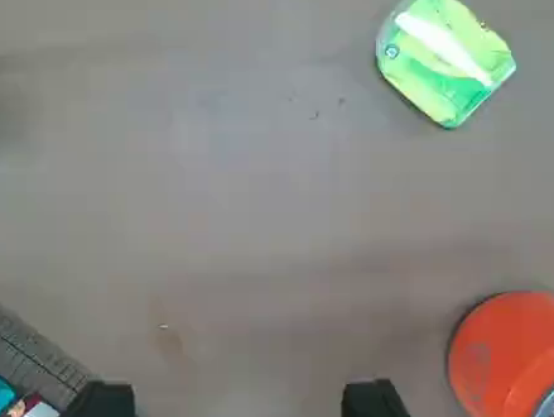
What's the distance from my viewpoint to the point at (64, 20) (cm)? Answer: 60.0 cm.
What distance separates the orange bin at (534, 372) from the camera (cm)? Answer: 44.4 cm.
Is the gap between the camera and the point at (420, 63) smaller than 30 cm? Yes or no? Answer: No.
